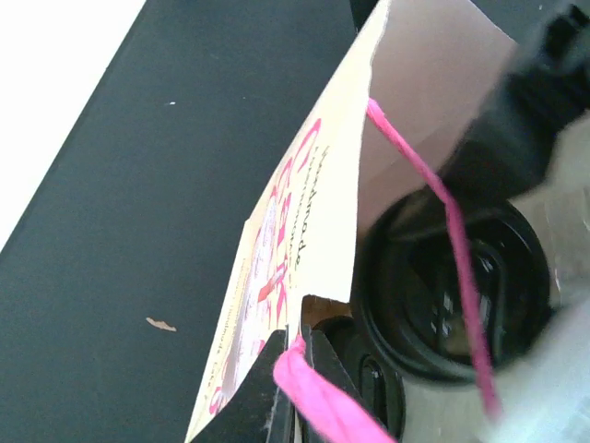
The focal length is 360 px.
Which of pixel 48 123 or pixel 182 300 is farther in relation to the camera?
pixel 48 123

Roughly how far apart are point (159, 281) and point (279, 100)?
0.913ft

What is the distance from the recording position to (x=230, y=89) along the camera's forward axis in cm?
51.4

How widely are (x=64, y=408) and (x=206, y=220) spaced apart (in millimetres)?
252

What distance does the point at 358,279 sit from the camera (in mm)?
148

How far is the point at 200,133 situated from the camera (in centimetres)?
49.3

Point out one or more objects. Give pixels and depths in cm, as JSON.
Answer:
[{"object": "paper bag", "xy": [313, 212], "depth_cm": 10.7}]

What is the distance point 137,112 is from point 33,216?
0.208 m

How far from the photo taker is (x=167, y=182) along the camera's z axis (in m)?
0.473

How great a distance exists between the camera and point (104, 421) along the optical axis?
1.209 ft

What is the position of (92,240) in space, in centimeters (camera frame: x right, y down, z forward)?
(-26.1, 2.1, 46.3)

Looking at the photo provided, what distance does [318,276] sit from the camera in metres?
0.093

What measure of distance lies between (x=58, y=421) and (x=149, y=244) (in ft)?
0.683

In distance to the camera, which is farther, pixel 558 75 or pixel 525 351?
pixel 525 351

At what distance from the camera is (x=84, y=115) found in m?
0.564

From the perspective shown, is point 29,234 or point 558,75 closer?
point 558,75

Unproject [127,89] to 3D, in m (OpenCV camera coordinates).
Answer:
(-0.264, -0.210, 0.564)

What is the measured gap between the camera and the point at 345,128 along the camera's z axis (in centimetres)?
10.4
